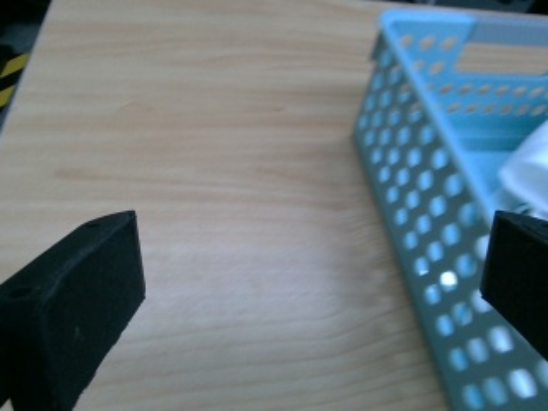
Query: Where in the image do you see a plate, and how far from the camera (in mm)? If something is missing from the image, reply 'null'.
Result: null
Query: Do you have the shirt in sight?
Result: No.
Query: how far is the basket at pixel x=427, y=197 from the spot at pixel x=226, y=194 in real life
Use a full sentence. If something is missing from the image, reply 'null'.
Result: The basket at pixel x=427, y=197 lies at a distance from the spot at pixel x=226, y=194 of about 112 mm.
